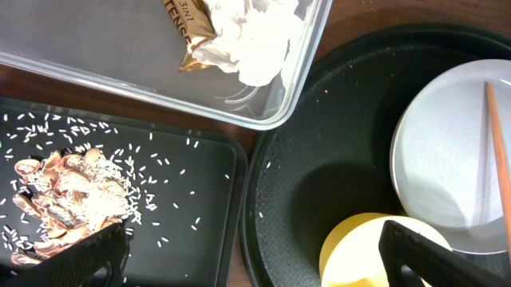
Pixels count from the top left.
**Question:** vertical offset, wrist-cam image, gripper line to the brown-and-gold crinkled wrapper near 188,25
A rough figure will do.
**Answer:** up 67 mm

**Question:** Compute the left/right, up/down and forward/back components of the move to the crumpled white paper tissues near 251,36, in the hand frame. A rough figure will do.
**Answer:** left 3 mm, up 60 mm, forward 138 mm

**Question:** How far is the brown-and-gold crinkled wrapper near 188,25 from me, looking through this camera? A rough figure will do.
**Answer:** 212 mm

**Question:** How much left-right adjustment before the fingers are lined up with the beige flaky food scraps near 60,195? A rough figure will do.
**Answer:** left 179 mm

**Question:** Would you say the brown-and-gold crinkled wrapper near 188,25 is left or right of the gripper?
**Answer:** left

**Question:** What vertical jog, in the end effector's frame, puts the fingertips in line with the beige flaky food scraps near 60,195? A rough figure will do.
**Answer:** down 74 mm

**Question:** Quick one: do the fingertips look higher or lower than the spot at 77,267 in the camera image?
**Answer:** higher

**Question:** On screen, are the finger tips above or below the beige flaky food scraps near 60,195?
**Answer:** below

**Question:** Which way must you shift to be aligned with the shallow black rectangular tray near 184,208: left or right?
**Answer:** left

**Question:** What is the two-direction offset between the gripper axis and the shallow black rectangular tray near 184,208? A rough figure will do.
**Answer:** left 69 mm, down 96 mm

